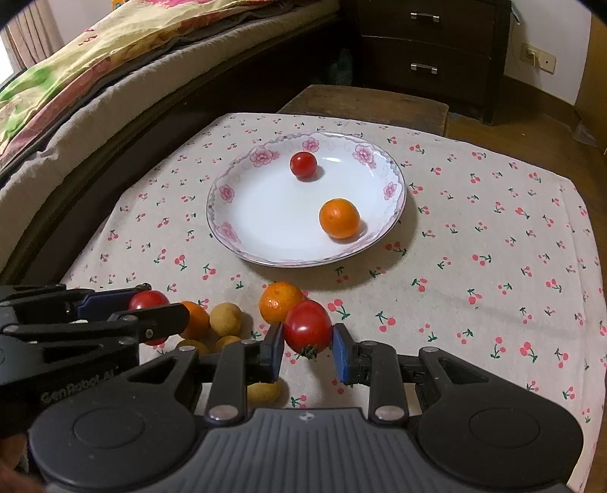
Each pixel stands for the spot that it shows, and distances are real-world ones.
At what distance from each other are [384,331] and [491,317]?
0.294 feet

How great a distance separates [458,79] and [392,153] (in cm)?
74.5

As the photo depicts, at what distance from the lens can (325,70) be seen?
28.93 inches

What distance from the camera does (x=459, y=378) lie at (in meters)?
0.074

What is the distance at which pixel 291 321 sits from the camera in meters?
0.141

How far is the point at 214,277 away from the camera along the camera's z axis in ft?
0.805

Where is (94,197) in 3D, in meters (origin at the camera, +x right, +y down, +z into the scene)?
(-0.286, -0.089, 0.296)

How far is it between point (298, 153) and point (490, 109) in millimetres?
890

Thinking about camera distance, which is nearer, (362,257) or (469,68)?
(362,257)

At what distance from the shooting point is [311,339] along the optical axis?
13.5 centimetres

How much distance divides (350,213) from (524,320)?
0.172 metres

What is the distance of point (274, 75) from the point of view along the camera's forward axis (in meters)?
0.549

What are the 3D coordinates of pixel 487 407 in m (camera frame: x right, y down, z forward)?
(0.044, 0.035, 0.051)

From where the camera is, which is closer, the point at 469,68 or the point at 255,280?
the point at 255,280

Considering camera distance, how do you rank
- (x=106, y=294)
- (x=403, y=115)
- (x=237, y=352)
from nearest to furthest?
(x=237, y=352)
(x=106, y=294)
(x=403, y=115)

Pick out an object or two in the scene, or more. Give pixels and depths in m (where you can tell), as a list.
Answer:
- dark drawer chest (425, 49): 0.668 m
- orange (338, 219): 0.221 m
- bed (76, 75)
- white floral plate (242, 227): 0.258 m
- small tomato (303, 165): 0.279 m
- wooden stool (364, 104): 0.415 m

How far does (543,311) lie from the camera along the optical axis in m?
0.174

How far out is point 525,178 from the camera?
254 mm
